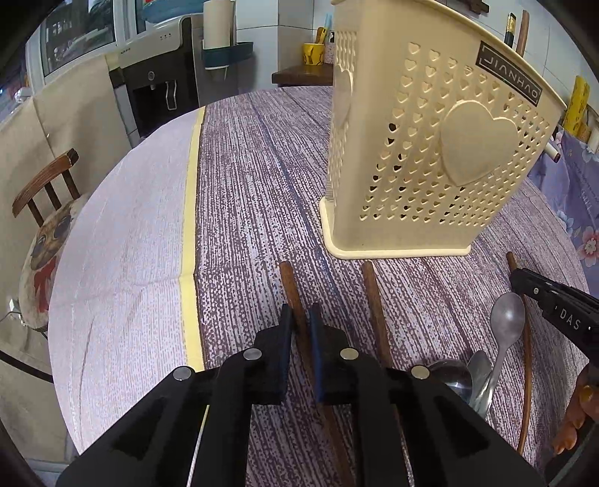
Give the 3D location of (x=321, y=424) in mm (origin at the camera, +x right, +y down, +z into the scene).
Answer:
(11, 89, 93)

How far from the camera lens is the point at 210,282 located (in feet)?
0.458

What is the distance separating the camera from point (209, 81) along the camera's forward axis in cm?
52.2

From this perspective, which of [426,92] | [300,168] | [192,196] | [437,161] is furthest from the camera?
[300,168]

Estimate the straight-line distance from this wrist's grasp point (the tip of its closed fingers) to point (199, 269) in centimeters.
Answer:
7.3

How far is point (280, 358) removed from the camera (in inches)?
3.03

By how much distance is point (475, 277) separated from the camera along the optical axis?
5.83 inches

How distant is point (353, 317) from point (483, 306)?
11.0cm

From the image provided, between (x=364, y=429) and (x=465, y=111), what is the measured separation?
0.119 meters

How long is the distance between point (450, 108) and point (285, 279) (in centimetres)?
13.1

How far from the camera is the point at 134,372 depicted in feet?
0.325

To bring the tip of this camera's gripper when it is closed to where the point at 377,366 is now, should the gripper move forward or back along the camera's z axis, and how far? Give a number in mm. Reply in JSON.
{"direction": "back", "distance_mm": 63}

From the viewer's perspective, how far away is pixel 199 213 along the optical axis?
0.175 meters

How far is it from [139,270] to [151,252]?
1.8 centimetres

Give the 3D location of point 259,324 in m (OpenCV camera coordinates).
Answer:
(-0.023, 0.042, 0.126)

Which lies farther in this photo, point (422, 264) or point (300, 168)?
point (300, 168)

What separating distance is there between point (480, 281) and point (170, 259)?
0.243m

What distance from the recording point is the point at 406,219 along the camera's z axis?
0.421 ft

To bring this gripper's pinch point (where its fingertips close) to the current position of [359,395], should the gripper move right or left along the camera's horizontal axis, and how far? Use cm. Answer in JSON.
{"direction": "right", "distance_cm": 1.7}

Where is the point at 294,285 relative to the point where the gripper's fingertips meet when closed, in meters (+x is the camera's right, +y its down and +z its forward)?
(-0.004, -0.014, 0.011)

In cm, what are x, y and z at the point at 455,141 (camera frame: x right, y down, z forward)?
(7.1, -5.0, 7.9)

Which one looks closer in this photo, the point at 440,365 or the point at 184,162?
the point at 440,365

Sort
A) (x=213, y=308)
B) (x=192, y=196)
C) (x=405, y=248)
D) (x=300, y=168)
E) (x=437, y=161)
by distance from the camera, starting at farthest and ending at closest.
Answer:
(x=300, y=168)
(x=192, y=196)
(x=405, y=248)
(x=213, y=308)
(x=437, y=161)

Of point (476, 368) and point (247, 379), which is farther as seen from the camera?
point (476, 368)

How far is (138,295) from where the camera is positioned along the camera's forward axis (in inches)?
5.09

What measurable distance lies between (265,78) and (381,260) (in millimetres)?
816

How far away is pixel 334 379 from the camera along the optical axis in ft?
0.219
